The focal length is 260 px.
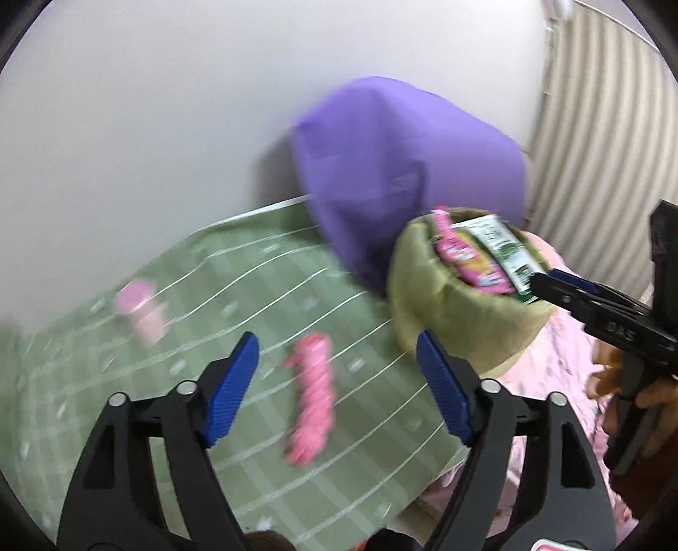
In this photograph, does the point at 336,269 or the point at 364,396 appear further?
the point at 336,269

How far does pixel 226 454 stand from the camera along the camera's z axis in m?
0.173

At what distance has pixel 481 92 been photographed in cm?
55.1

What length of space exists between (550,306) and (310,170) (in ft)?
1.147

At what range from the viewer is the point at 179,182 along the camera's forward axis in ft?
0.831

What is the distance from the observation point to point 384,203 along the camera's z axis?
0.389 meters

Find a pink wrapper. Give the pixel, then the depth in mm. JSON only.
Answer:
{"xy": [312, 399], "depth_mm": 229}

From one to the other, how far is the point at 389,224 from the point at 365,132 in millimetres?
150

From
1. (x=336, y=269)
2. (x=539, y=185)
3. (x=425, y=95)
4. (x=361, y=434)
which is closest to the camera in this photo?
(x=361, y=434)

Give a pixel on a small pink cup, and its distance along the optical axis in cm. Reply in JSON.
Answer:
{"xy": [142, 312], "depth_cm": 21.5}

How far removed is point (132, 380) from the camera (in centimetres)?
20.1

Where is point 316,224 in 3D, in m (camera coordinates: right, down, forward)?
(-0.031, -0.070, 0.375)

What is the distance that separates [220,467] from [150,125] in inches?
13.61

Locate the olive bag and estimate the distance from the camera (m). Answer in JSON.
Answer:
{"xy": [428, 297], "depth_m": 0.293}

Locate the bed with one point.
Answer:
[78, 374]

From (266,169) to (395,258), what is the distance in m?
0.223

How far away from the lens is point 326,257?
338 mm

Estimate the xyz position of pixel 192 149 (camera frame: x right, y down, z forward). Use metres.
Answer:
(-0.169, -0.142, 0.243)

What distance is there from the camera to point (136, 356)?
0.225 metres

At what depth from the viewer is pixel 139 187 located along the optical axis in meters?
0.221

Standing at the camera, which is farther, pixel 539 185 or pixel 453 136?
pixel 539 185
